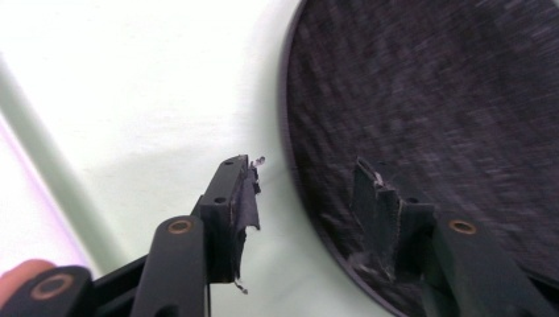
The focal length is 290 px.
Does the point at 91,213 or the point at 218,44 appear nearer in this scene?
the point at 91,213

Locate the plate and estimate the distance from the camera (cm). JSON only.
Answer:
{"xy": [422, 85], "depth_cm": 14.9}

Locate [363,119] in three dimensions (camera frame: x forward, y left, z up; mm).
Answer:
(130, -39, 17)

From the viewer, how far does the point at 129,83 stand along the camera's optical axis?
0.124m

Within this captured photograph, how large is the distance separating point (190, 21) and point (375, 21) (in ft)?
0.294

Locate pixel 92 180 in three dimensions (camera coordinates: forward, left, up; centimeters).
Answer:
(11.4, 7.5, -0.9)

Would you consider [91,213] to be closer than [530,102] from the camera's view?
Yes

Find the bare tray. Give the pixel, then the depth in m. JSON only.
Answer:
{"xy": [132, 99], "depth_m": 0.123}

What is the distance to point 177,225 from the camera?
0.068 m

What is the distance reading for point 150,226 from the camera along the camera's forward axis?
11.7cm

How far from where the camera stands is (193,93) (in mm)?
130

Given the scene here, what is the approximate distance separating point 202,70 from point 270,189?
0.209 feet

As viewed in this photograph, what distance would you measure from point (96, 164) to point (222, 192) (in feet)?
0.232

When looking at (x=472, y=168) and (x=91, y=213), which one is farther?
(x=472, y=168)

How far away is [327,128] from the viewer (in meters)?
0.121

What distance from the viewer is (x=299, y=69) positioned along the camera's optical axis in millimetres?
120

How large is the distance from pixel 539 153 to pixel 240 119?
17.1 cm

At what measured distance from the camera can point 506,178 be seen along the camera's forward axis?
0.498 ft

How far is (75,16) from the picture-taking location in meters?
0.123
